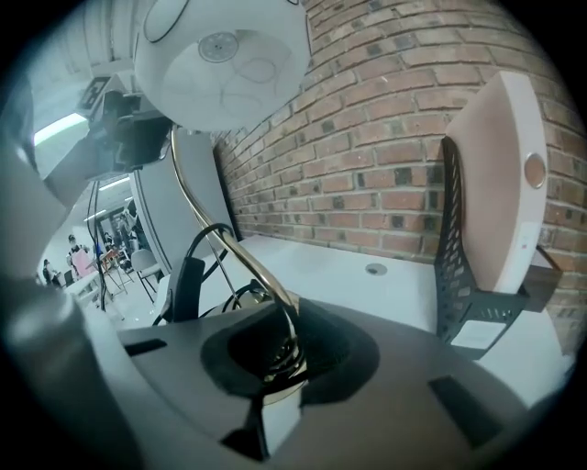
Could you figure out which of pixel (383, 159) and pixel (298, 262) is farther away?
Answer: pixel (298, 262)
Roughly how far is pixel (383, 159) from pixel (183, 218) in the actual scene?
Answer: around 0.989 meters
For this image, determine the depth of pixel (304, 278).
Answer: around 0.375 meters
depth check: pixel (238, 136) vs pixel (343, 143), which is farther
Answer: pixel (238, 136)
How far off is pixel (238, 136) from pixel (304, 278)?
Answer: around 0.789 meters
distance camera pixel (221, 201)
Answer: around 0.881 meters
